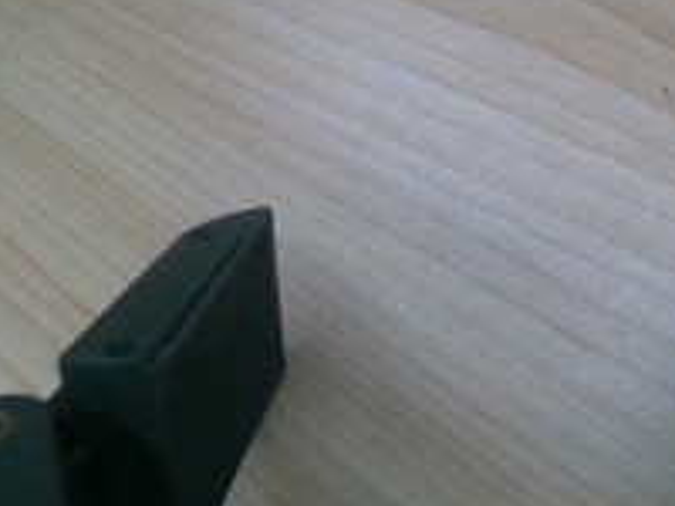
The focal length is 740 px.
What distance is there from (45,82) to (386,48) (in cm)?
6.1

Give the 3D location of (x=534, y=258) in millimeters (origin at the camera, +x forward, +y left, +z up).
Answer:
(109, -30, -1)

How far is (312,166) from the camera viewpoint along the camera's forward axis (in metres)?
0.122

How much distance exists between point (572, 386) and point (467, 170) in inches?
1.51

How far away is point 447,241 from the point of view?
0.113 m

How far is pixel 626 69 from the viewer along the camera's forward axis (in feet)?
0.399

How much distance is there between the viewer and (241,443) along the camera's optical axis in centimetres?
7.9

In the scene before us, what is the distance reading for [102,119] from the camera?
0.133 m

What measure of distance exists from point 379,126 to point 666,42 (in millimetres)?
55

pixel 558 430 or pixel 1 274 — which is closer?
pixel 558 430

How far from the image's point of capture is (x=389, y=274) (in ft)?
0.365

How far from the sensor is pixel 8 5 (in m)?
0.148

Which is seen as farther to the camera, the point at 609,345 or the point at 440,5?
the point at 440,5

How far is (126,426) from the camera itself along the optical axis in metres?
0.064

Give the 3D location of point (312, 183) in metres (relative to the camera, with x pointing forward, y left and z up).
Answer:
(0.121, 0.004, 0.011)

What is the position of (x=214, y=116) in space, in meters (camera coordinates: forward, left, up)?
(0.129, 0.020, 0.024)

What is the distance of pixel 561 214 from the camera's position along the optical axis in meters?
0.111

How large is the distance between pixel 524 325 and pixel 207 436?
5.1cm

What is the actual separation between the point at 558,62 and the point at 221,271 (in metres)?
0.078
